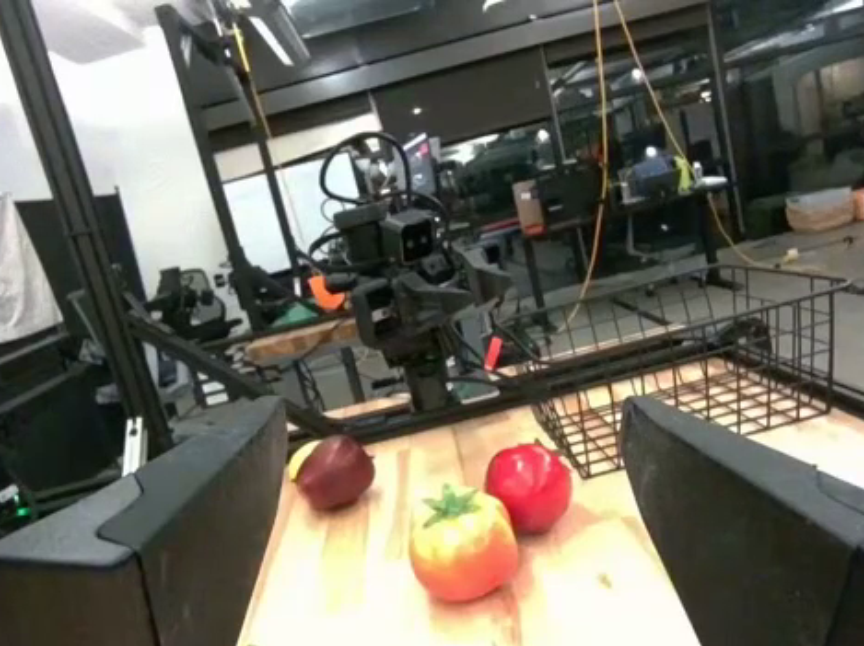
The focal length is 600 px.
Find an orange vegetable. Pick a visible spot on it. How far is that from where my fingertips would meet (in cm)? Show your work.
Where the fingertips would meet: at (471, 430), depth: about 10.9 cm
Orange vegetable: at (461, 536), depth: about 40.3 cm
Ahead = object depth - fingertip depth = 40.3 - 10.9 = 29.4 cm
Right of the fingertips: about 2.2 cm
Down from the fingertips: about 12.2 cm
Total distance = sqrt(ahead^2 + right^2 + down^2) = sqrt(29.4^2 + 2.2^2 + 12.2^2) = 31.9 cm
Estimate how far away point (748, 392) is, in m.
0.633
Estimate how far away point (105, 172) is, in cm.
341.3
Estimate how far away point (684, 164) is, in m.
4.146
